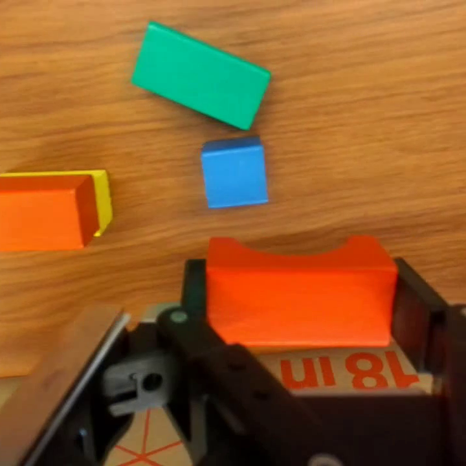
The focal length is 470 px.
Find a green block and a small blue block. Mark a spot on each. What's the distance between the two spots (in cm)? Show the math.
Green block: at (200, 74), depth ≈ 21.8 cm
Small blue block: at (234, 174), depth ≈ 23.3 cm
Difference across the image ≈ 4.7 cm
Depth difference = 23.3 - 21.8 = 1.5 cm
Distance = sqrt(difference across the image^2 + depth difference^2) = sqrt(4.7^2 + 1.5^2) = 4.9 cm
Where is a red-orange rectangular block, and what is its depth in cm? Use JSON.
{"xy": [17, 217], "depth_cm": 21.4}
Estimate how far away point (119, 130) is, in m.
0.258
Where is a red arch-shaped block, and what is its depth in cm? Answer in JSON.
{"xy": [301, 304], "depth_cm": 15.3}
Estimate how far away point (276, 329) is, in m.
0.156
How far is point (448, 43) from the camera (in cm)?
23.5
